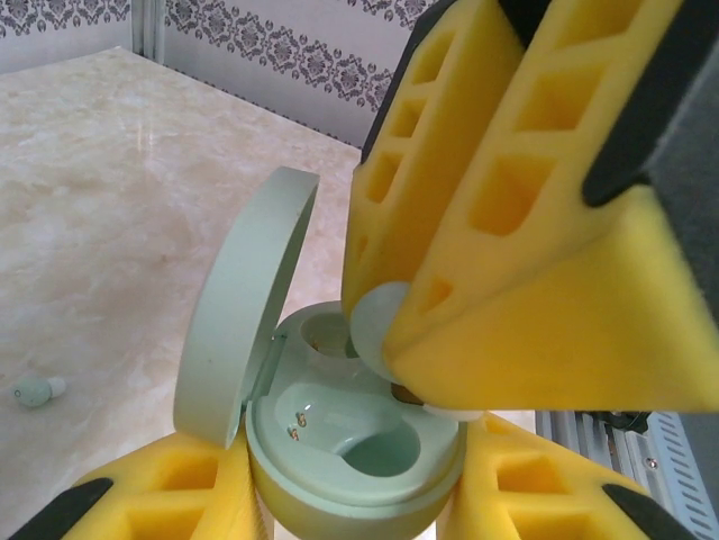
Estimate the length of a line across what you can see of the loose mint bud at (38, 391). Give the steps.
True size ≈ 1.7 cm
Edges: (38, 378), (40, 406)
Size in the image = √((40 - 38)² + (406 - 378)²) = 28 px
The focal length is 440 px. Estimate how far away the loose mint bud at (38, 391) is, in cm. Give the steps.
Depth = focal length · true size / size in the image = 440 · 1.7 / 28 = 26.7 cm
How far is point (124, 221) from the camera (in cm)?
41.5
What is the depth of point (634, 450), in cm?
39.0
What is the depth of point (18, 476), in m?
0.242
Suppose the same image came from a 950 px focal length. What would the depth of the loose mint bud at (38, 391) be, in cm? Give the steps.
Depth = focal length · true size / size in the image = 950 · 1.7 / 28 = 57.7 cm
